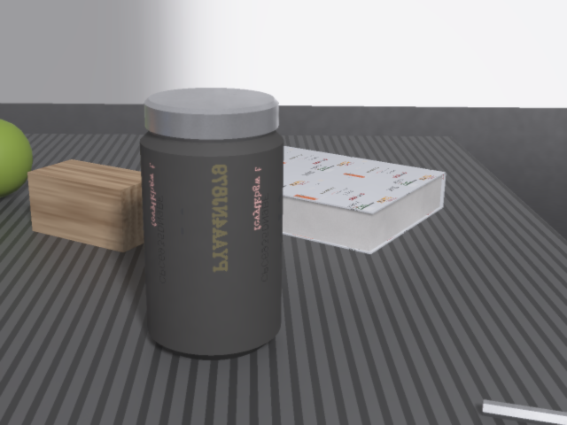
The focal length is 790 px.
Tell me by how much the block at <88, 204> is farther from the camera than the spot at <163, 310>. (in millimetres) 146
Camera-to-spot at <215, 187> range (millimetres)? 349
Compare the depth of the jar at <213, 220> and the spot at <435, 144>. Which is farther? spot at <435, 144>
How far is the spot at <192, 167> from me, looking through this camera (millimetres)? 347
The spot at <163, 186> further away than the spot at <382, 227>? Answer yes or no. no
